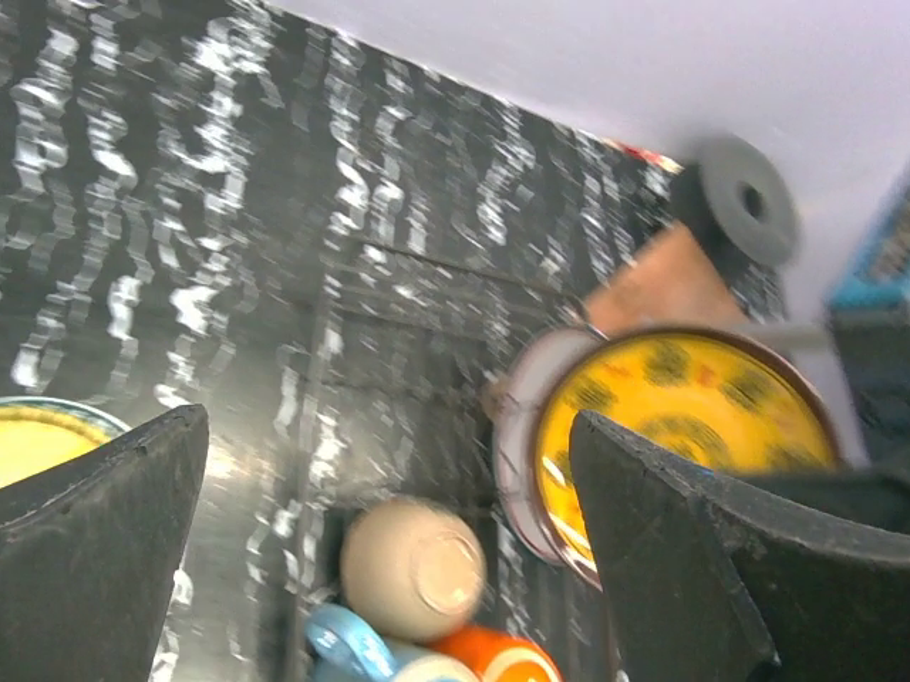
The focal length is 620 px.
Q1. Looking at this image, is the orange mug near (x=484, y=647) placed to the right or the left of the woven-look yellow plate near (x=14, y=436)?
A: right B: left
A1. A

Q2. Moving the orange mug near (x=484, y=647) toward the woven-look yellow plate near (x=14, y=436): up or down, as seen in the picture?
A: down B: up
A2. B

